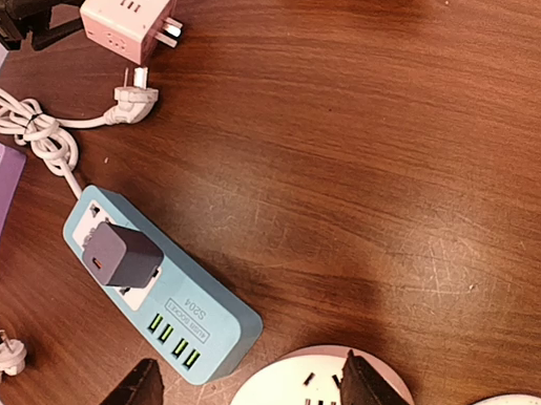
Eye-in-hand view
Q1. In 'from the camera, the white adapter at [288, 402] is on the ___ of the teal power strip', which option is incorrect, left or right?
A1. left

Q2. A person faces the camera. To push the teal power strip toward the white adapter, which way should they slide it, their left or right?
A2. left

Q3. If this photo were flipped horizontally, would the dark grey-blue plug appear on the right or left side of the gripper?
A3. right

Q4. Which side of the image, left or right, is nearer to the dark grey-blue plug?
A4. left

